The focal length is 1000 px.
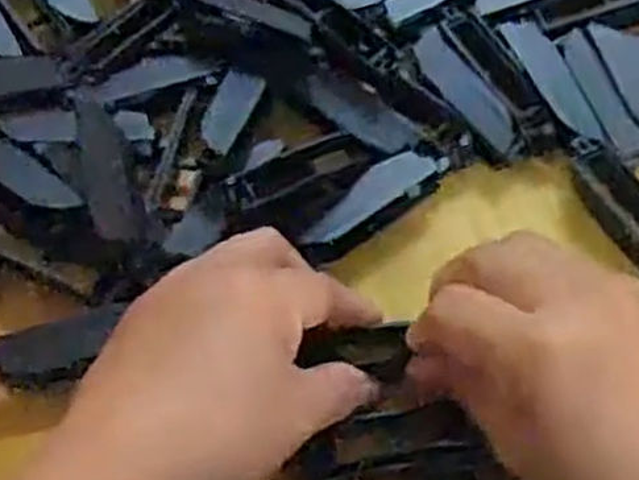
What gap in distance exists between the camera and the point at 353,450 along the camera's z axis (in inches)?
13.87

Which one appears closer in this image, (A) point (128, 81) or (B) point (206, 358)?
(B) point (206, 358)

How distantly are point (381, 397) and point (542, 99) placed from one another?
0.146 meters

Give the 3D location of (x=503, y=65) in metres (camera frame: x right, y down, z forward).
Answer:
(0.078, -0.074, 0.424)

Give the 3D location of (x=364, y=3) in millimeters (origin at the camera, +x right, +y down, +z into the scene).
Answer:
(20, -105, 441)

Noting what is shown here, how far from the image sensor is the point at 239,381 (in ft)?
0.976

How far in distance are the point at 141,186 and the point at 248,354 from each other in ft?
0.392

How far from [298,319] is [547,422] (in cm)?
8.3

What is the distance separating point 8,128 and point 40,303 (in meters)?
0.076

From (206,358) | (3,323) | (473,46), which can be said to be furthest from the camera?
(473,46)

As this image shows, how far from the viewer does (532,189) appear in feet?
1.348

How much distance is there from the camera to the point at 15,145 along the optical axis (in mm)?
402

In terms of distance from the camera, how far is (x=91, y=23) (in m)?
0.434

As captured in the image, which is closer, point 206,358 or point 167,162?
point 206,358

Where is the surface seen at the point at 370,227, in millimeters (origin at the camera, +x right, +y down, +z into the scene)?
(20, -5, 400)

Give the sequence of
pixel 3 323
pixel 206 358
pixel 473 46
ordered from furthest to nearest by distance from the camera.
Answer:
pixel 473 46 → pixel 3 323 → pixel 206 358

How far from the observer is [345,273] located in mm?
392

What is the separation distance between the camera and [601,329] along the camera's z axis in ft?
0.981

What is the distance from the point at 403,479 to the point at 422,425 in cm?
1.9

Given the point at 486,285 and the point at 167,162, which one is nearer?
the point at 486,285

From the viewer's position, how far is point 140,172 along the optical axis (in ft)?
1.314

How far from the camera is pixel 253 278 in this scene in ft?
1.062

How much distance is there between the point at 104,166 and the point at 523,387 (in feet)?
0.626
